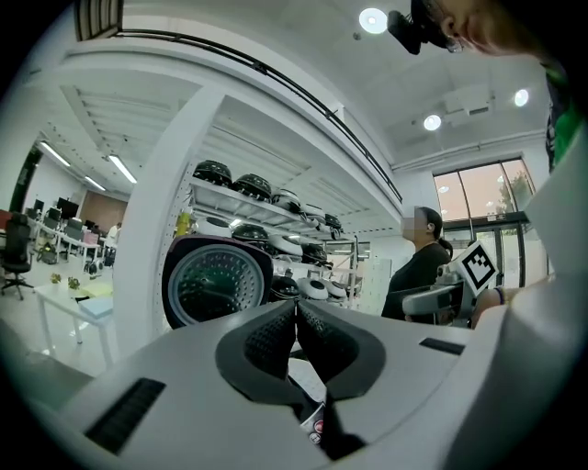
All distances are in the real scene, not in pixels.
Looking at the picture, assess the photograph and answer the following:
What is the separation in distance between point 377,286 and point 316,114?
480.2 cm

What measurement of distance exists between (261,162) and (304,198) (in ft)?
4.57

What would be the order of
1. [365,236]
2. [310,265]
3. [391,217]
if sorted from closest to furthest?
[310,265] → [391,217] → [365,236]

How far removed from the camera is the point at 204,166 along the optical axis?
0.81m

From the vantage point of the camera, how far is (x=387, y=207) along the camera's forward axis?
2.53m

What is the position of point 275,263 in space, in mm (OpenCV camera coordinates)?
(-145, 230, 1090)

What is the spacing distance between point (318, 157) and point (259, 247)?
1.28 m

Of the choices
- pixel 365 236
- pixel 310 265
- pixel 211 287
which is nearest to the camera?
pixel 211 287

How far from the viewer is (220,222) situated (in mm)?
979

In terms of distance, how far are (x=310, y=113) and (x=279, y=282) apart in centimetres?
180.1

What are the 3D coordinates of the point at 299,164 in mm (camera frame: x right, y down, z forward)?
(103, -1105, 2039)

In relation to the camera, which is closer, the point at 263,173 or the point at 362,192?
the point at 362,192

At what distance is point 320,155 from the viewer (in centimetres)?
149.4

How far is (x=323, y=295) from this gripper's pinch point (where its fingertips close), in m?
1.49

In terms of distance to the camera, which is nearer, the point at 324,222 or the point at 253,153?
the point at 324,222

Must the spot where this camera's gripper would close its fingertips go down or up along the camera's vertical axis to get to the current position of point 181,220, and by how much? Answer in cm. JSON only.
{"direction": "up", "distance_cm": 14.6}

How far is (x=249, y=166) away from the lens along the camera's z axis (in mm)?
2213

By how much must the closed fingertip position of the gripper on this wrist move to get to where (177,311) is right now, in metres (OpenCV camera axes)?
(-0.267, 0.119, 0.125)

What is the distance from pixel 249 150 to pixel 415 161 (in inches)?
210.98

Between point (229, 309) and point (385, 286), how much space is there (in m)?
4.86

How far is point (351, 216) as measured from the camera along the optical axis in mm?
3737

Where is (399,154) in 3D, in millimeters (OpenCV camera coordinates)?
(4116, -3142, 4199)

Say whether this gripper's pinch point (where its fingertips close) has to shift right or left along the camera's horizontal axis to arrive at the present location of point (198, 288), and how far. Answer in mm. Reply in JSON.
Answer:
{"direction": "left", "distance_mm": 226}

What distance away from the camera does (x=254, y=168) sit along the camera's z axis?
224.8cm

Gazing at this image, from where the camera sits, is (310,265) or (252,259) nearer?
(252,259)

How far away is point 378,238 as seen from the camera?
4.75 meters

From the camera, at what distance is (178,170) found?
0.63m
